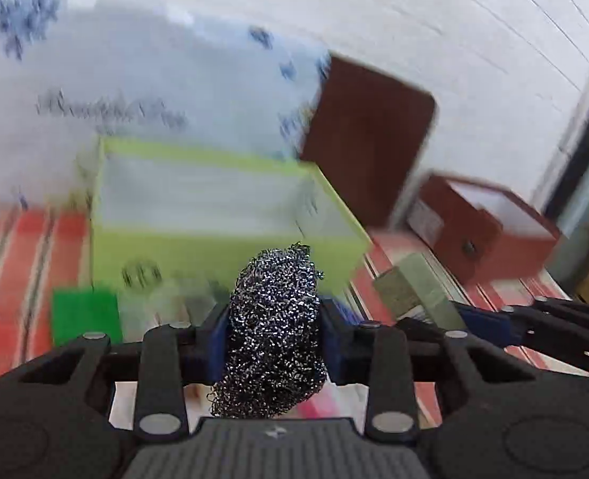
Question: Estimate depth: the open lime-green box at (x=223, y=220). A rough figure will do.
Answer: Looks like 51 cm.

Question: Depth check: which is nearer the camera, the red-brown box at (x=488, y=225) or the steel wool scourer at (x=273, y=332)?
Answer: The steel wool scourer sits closer.

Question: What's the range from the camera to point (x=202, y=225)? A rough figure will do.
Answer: The camera is 49 cm from point (x=202, y=225).

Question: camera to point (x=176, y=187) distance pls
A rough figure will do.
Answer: Looks like 46 cm.

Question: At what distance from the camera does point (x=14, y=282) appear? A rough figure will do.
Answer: The depth is 30 cm.

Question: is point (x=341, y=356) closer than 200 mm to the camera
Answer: yes

